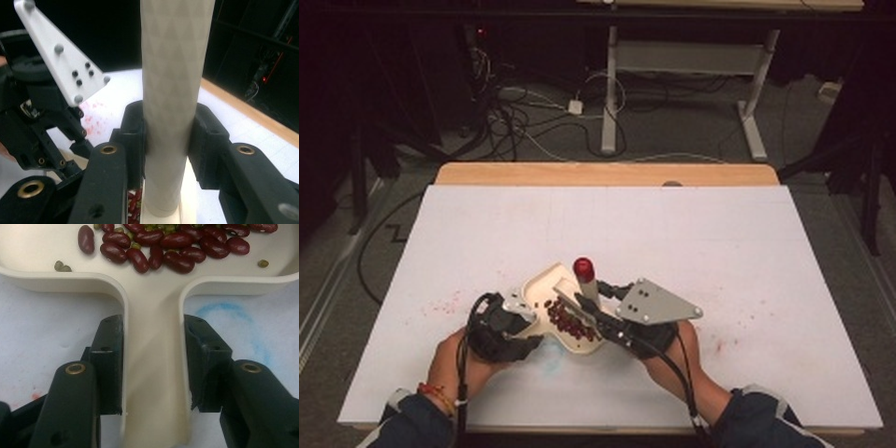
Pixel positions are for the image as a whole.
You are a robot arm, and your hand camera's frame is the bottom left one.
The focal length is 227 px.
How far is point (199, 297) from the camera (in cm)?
11.6
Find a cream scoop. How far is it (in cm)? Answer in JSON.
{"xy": [153, 291], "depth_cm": 11.3}
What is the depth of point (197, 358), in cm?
8.2
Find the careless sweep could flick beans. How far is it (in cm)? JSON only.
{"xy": [164, 244], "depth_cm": 11.6}
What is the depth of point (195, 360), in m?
0.083
